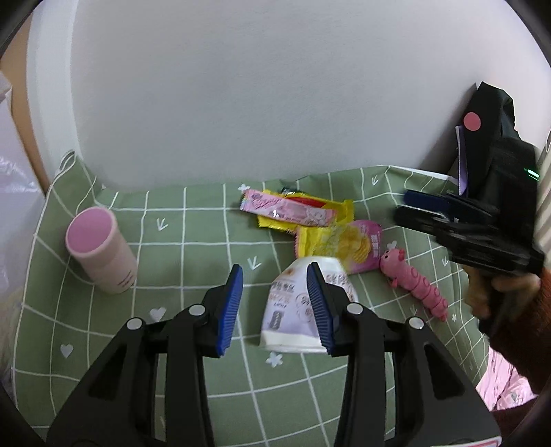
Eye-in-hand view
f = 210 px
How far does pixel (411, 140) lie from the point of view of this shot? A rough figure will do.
0.27 m
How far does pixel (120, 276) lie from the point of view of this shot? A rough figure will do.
0.14 m
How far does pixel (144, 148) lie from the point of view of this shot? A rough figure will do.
0.20 m
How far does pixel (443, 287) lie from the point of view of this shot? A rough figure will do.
0.24 m
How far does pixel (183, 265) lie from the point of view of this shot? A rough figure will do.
0.19 m
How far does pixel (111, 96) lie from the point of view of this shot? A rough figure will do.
0.14 m
